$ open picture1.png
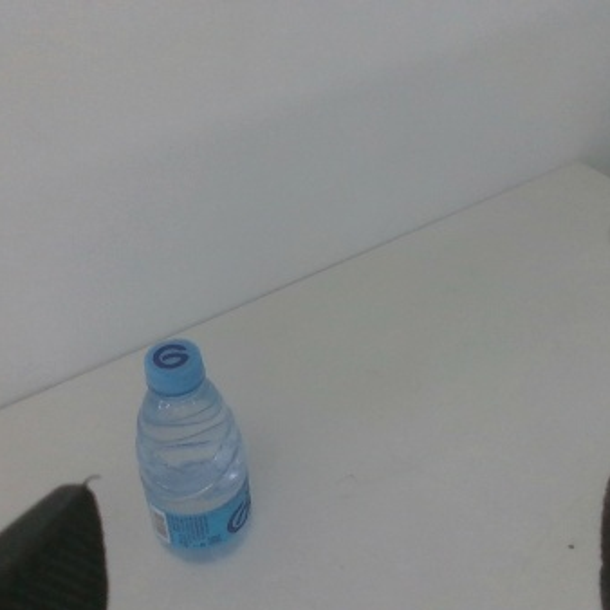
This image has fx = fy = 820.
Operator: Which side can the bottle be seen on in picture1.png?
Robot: left
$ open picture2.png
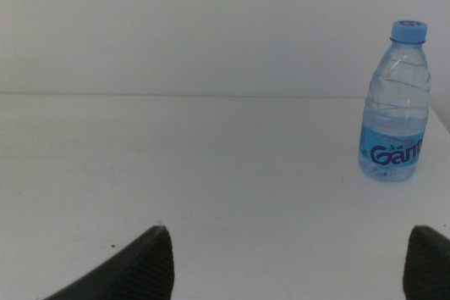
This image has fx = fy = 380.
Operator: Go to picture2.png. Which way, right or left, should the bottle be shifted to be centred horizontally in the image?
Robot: left
